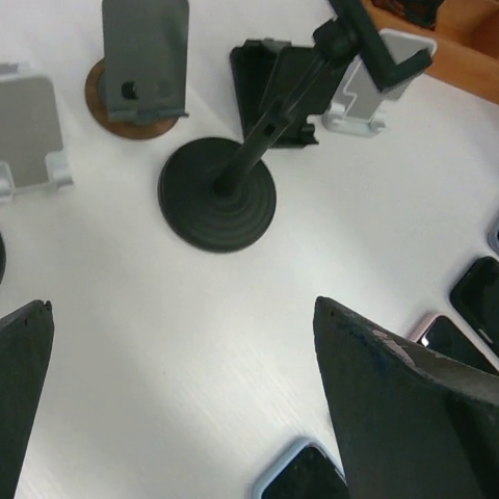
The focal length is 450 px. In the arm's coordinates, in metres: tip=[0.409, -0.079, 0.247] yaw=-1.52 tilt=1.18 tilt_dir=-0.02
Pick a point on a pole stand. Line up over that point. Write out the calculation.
Pole stand: pixel (220, 222)
Where the gripper would land: (132, 354)
Gap right in the image ≈ 0.074 m
Gap up in the image ≈ 0.113 m
Image right, in the arm's axes = (cos(yaw), sin(yaw)) = (cos(-1.52), sin(-1.52)) = (0.051, -0.999)
Image up, in the arm's axes = (-sin(yaw), cos(yaw)) = (0.999, 0.051)
Move = gap right × image right + gap up × image up = 0.074 × (0.051, -0.999) + 0.113 × (0.999, 0.051) = (0.117, -0.068) m
Target = tip + move = (0.409, -0.079) + (0.117, -0.068) = (0.526, -0.147) m
Distance to move = √(0.117² + (-0.068)²) = 0.135 m
Lined up before the move (within 0.02 m)? 0.135 ≥ 0.02, so no
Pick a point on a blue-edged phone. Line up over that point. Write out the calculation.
Blue-edged phone: pixel (304, 477)
Where the gripper would land: (132, 354)
Gap right in the image ≈ 0.142 m
Gap up in the image ≈ -0.098 m
Image right, in the arm's axes = (cos(yaw), sin(yaw)) = (cos(-1.52), sin(-1.52)) = (0.051, -0.999)
Image up, in the arm's axes = (-sin(yaw), cos(yaw)) = (0.999, 0.051)
Move = gap right × image right + gap up × image up = 0.142 × (0.051, -0.999) + (-0.098) × (0.999, 0.051) = (-0.091, -0.147) m
Target = tip + move = (0.409, -0.079) + (-0.091, -0.147) = (0.318, -0.226) m
Distance to move = √((-0.091)² + (-0.147)²) = 0.173 m
Lined up before the move (within 0.02 m)? 0.173 ≥ 0.02, so no
